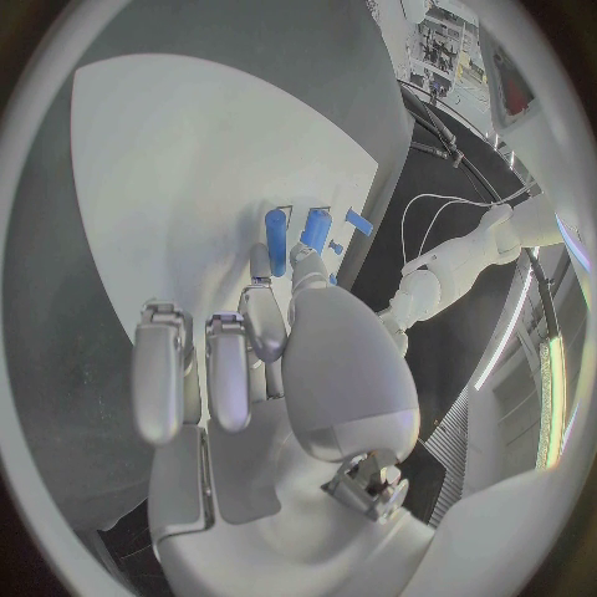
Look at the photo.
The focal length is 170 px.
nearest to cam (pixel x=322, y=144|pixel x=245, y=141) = Pixel x=245, y=141
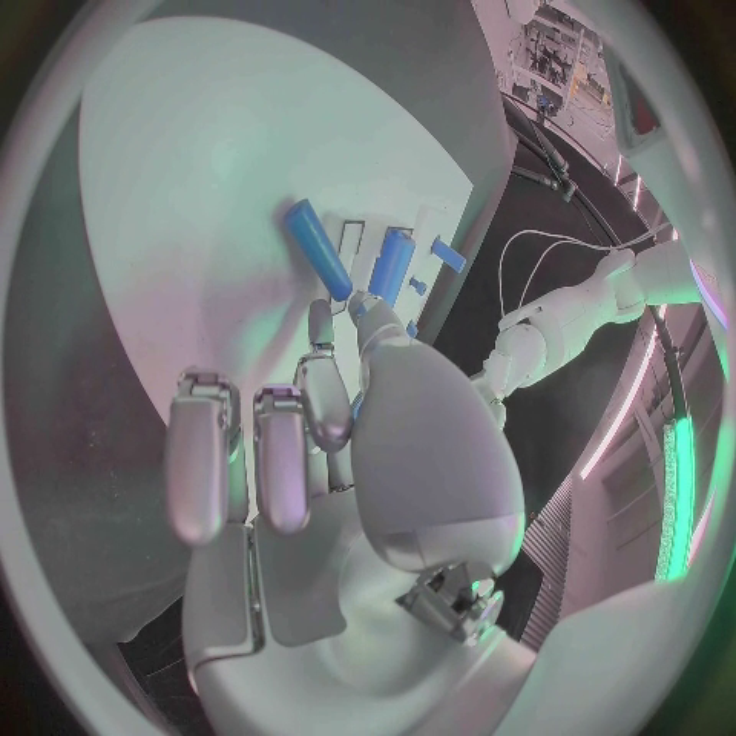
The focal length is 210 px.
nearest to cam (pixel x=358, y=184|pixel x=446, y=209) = Pixel x=358, y=184
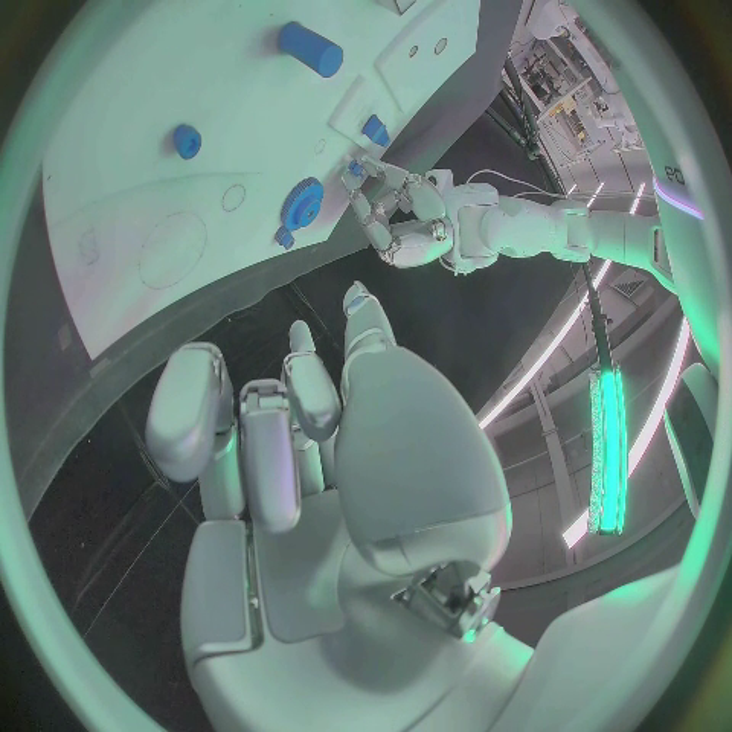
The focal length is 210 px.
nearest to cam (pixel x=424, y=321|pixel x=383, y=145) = Pixel x=383, y=145
